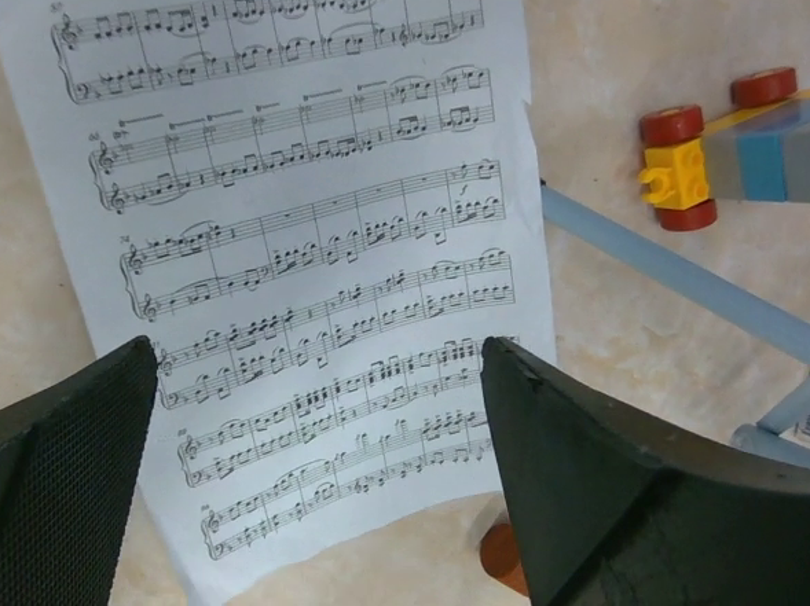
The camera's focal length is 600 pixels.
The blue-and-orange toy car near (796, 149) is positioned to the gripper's right.
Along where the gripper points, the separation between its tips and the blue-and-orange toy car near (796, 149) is 122 mm.
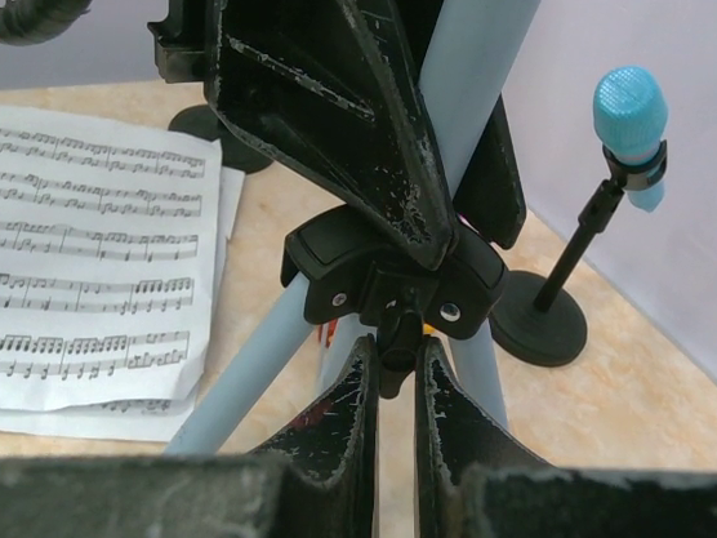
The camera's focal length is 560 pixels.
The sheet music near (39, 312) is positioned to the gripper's left.
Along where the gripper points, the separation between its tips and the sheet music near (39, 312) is 155 mm.
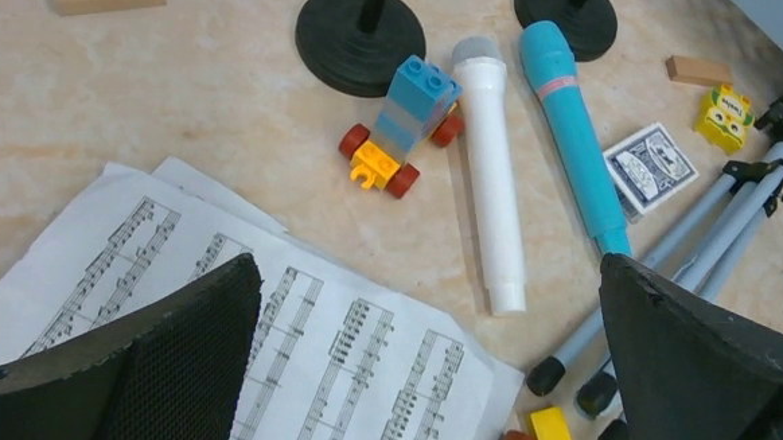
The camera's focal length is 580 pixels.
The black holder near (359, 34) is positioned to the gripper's left.
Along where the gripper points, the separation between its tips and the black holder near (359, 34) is 328 mm.
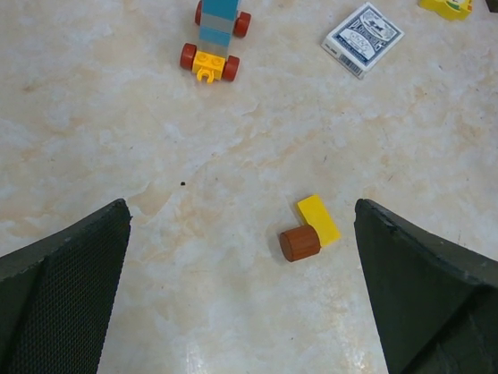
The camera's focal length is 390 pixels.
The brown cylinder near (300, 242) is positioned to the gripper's right.
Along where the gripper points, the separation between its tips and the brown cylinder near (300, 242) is 92 mm.
